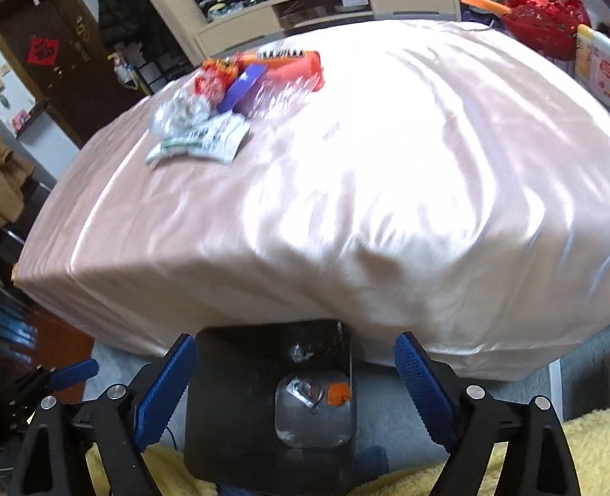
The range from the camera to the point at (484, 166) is 5.2in.
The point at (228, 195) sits 7.2in from the camera.
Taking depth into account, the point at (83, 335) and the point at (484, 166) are 41.8in apart.
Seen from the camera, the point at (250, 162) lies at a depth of 7.8in.
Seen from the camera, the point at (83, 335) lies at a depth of 25.7in.
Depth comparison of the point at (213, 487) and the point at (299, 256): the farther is the point at (213, 487).
